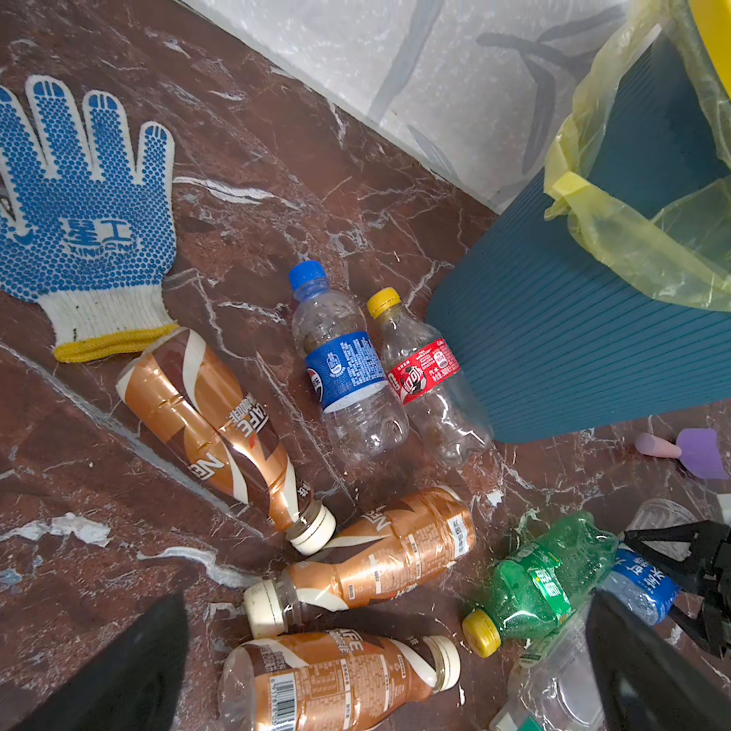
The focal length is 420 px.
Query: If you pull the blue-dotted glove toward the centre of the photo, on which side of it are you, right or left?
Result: right
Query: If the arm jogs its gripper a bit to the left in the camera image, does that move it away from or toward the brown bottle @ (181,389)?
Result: toward
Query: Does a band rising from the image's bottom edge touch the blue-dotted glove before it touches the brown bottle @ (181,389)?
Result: no
